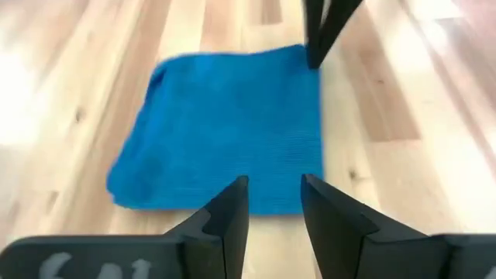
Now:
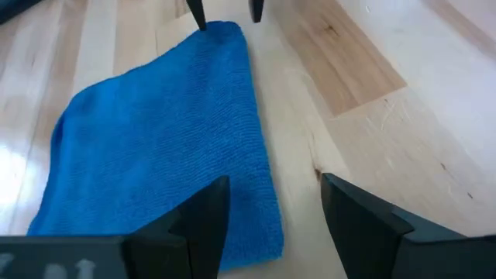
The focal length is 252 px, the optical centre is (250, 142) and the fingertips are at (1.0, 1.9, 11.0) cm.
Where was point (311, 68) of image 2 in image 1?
[362, 105]
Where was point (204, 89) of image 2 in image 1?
[284, 97]
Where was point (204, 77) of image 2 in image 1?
[285, 87]
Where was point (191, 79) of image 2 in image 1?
[275, 85]
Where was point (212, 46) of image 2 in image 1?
[293, 67]
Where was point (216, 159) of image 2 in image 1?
[287, 145]
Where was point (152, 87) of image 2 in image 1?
[242, 77]
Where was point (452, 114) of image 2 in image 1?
[443, 166]
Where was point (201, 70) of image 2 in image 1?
[284, 81]
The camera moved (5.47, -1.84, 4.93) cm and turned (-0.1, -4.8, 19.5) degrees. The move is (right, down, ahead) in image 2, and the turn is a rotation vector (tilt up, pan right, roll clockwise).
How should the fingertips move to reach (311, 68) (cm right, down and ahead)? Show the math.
In image 1: (362, 105)
Lens distortion: small
Without the rotation = (362, 105) rotated by (0.1, 4.8, -19.5) degrees = (368, 63)
Disparity in x = 368 - 311 = 57 px
Pixels from centre = 368 - 250 = 118 px
Depth = (focal length * move right - pixels from centre * move ahead) / disparity = (252 * 5.47 - 118 * 4.93) / 57 = (1378.44 - 581.74) / 57 = 796.7 / 57 = 14.0 cm
Right of the camera = (x - centre x) * depth / focal length = (311 - 250) * 14.0 / 252 = 3.4 cm
Down from the camera = (y - centre y) * depth / focal length = (68 - 142) * 14.0 / 252 = -4.1 cm
Offset = (right, down, depth) - fingertips = (3.4, -4.1, 14.0) - (1.0, 1.9, 11.0) = (2.4, -6.0, 3.0) cm
Between the fingers? no
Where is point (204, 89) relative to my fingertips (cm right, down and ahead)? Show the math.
In image 1: (284, 97)
Lens distortion: small
Without the rotation = (284, 97) rotated by (0.1, 4.8, -19.5) degrees = (288, 84)
Disparity in x = 288 - 204 = 84 px
Pixels from centre = 288 - 250 = 38 px
Depth = (focal length * move right - pixels from centre * move ahead) / disparity = (252 * 5.47 - 38 * 4.93) / 84 = (1378.44 - 187.34) / 84 = 1191.1 / 84 = 14.2 cm
Right of the camera = (x - centre x) * depth / focal length = (204 - 250) * 14.2 / 252 = -2.6 cm
Down from the camera = (y - centre y) * depth / focal length = (89 - 142) * 14.2 / 252 = -3.0 cm
Offset = (right, down, depth) - fingertips = (-2.6, -3.0, 14.2) - (1.0, 1.9, 11.0) = (-3.6, -4.9, 3.2) cm
Between the fingers? no
